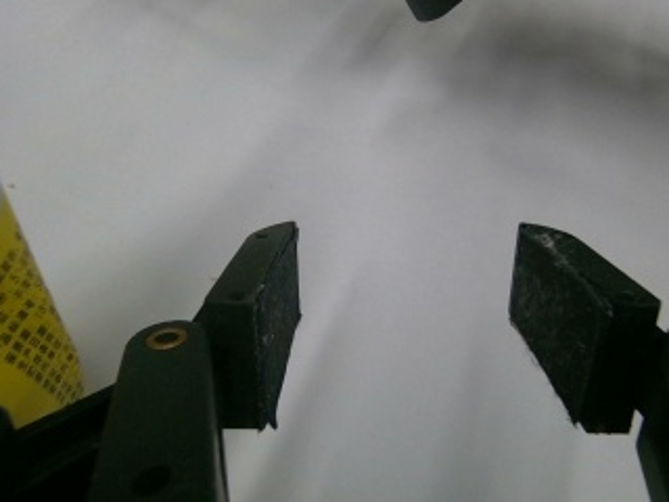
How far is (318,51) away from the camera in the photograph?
0.250 meters

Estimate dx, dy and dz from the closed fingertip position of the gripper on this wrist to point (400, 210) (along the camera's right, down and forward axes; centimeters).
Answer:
(1.4, -2.1, 10.0)

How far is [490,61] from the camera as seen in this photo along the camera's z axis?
0.895 feet

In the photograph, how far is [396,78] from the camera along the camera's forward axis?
25.1 centimetres

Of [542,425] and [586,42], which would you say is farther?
[586,42]

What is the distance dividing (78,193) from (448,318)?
0.159 metres

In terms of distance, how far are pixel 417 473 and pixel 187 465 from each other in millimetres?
131

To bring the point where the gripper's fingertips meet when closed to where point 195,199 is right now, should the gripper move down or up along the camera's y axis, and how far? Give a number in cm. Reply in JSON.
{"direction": "up", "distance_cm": 2.4}

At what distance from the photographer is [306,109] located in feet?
0.752

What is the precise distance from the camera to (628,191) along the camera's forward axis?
245 mm

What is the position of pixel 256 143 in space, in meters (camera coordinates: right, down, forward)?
(-0.036, -0.050, 0.213)

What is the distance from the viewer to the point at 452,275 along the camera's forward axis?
0.200 m

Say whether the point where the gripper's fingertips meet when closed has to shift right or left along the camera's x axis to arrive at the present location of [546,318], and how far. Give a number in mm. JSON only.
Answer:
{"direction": "right", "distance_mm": 25}

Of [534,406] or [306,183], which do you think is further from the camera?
[306,183]

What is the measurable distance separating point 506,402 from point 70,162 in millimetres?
203

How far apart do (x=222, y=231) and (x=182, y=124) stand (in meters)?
0.059

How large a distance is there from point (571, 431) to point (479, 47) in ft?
0.736

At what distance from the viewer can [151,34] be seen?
0.762ft

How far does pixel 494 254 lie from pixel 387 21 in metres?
0.159

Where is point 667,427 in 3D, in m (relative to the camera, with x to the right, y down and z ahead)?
(0.050, 0.026, 0.064)

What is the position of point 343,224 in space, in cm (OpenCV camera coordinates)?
(0.4, -1.2, 20.2)

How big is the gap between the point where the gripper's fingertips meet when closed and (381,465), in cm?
8.8

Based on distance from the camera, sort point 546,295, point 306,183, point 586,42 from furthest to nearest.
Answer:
point 586,42, point 306,183, point 546,295

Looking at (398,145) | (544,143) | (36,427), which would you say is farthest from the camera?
(544,143)

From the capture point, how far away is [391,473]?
15.8 cm

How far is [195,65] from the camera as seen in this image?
8.99 inches

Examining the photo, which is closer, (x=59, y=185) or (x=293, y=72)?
(x=59, y=185)
